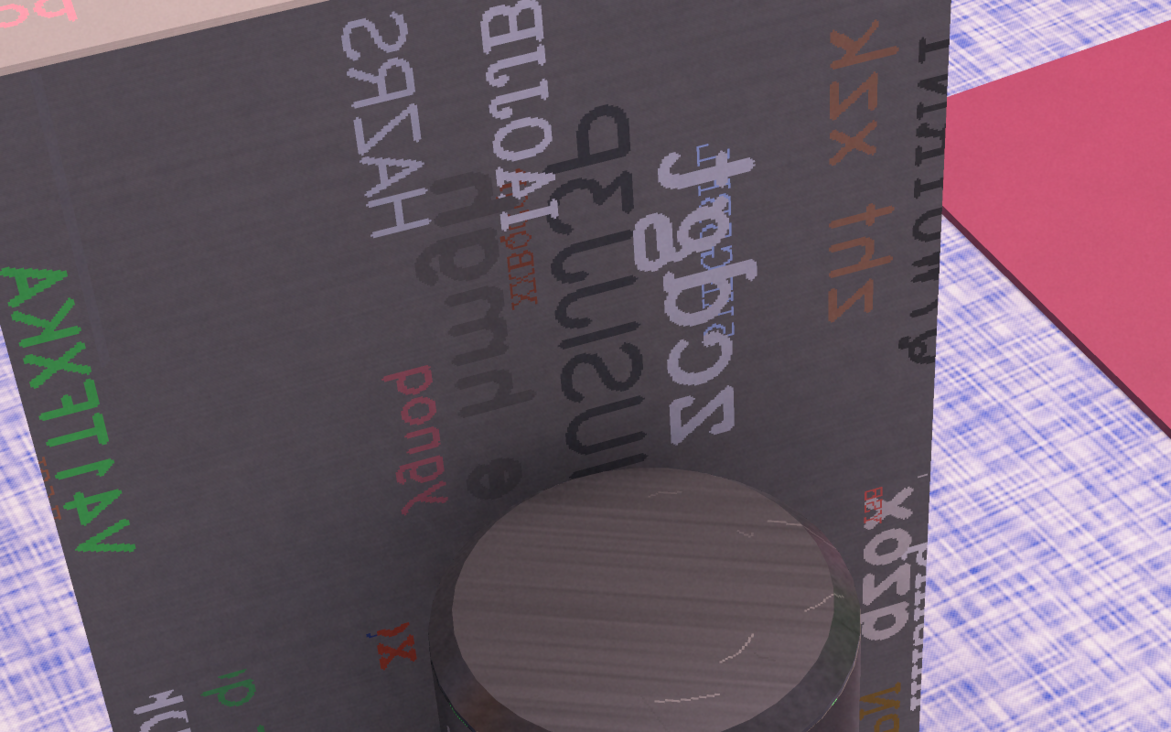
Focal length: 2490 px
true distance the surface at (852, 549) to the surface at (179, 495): 128 mm
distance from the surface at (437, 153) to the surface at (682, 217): 44 mm
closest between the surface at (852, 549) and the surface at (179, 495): the surface at (179, 495)
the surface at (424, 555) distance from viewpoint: 419 mm
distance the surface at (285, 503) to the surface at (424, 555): 29 mm
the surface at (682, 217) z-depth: 391 mm
